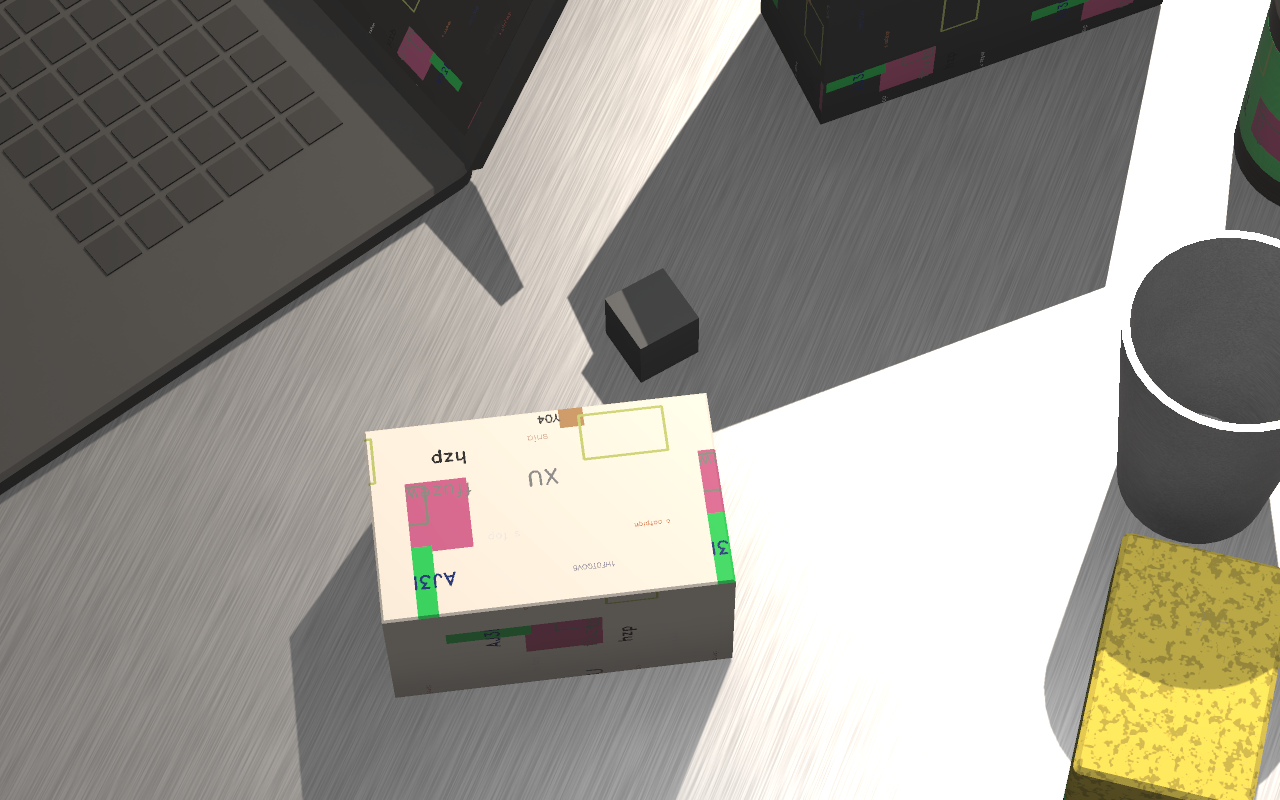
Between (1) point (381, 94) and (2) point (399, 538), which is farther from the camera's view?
(1) point (381, 94)

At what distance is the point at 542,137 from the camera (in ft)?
4.147

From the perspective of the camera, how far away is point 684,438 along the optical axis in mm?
1125

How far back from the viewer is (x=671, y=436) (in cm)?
112.5

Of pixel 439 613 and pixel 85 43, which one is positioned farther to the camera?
pixel 85 43

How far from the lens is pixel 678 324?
119.2 cm

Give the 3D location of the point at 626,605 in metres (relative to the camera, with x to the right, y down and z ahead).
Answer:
(-0.005, 0.071, 1.104)

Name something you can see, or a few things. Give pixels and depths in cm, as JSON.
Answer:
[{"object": "box", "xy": [550, 545], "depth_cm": 110.5}]

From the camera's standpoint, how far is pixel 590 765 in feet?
3.723

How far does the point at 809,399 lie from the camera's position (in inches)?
47.48

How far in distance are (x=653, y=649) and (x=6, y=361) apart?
0.892 ft

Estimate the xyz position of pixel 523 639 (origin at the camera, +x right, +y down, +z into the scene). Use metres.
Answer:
(-0.041, 0.084, 1.117)

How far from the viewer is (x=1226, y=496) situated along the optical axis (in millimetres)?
1131

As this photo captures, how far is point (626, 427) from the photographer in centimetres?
112.7

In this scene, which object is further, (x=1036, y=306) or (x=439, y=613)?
(x=1036, y=306)

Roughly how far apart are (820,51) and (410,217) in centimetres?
17.1

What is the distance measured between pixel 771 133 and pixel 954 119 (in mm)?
73

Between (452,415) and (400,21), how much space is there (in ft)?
0.533
